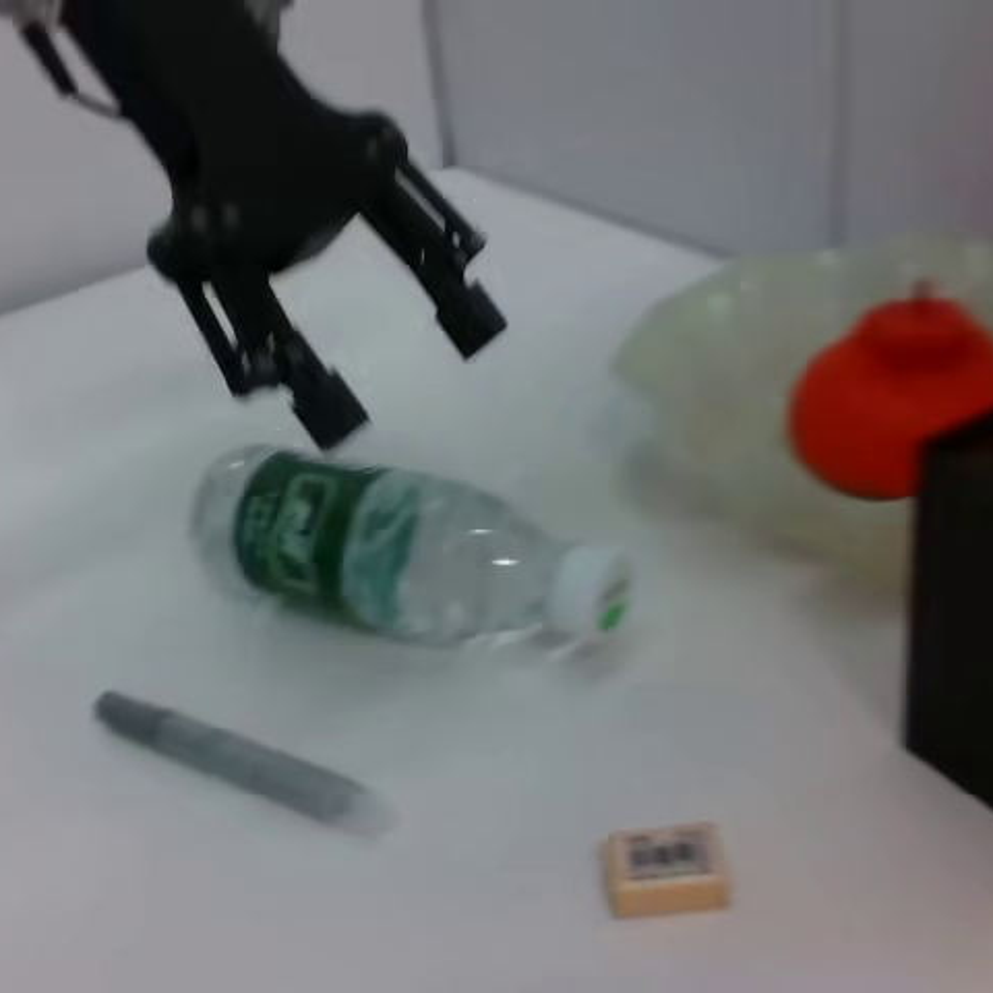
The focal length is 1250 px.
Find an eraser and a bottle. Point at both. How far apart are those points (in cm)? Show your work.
Eraser: at (669, 869), depth ≈ 35.2 cm
Bottle: at (412, 557), depth ≈ 44.5 cm
Offset across the image ≈ 11.0 cm
Depth offset = 44.5 − 35.2 = 9.3 cm
Straight-line distance = √(offset across the image² + depth offset²) = √(11.0² + 9.3²) = 14.4 cm
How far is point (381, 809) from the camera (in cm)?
40.6
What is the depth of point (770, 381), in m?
0.578
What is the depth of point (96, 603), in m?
0.538
